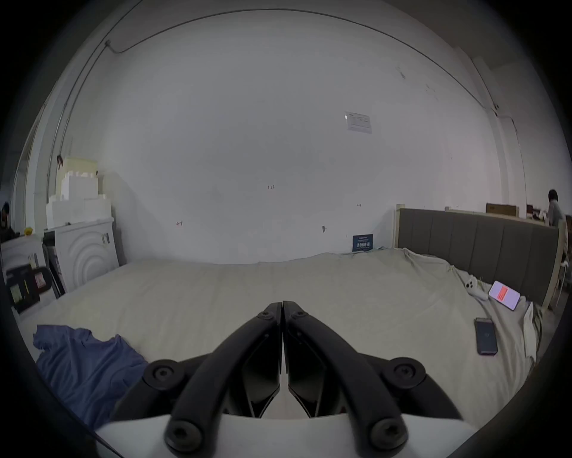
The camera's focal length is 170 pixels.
[INFO] the spot at [430, 228] distance to camera (m): 0.757
[INFO] the spot at [283, 117] z distance from camera (m): 0.976
[INFO] greater camera distance (the spot at [366, 341], the spot at [305, 326]): spot at [366, 341]
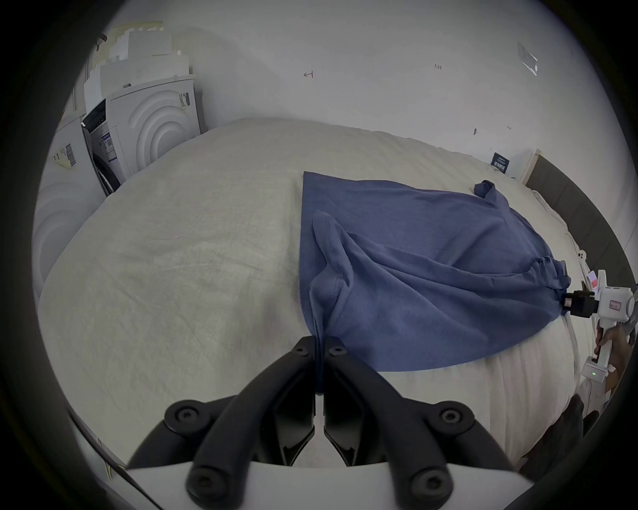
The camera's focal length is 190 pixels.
[INFO] the spot at [423, 277] distance to camera (m): 0.187
[INFO] the spot at [372, 207] z distance from camera (m): 0.265
[INFO] greater camera distance (the spot at [173, 163], the spot at [401, 281]): spot at [173, 163]
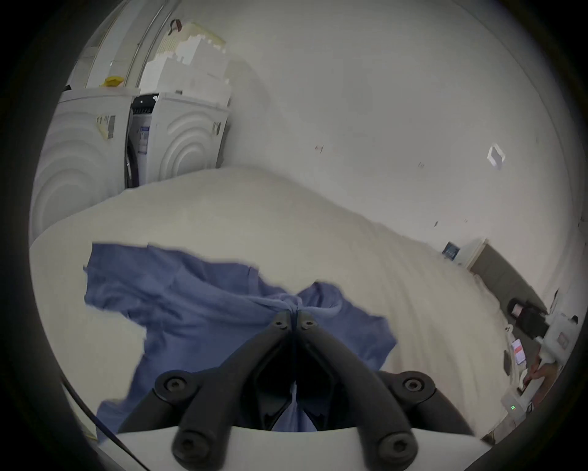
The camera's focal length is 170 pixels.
[INFO] the spot at [255, 277] distance to camera (m): 0.314
[INFO] the spot at [212, 280] z distance from camera (m): 0.279
[INFO] greater camera distance (the spot at [334, 195], the spot at [192, 363]): spot at [334, 195]
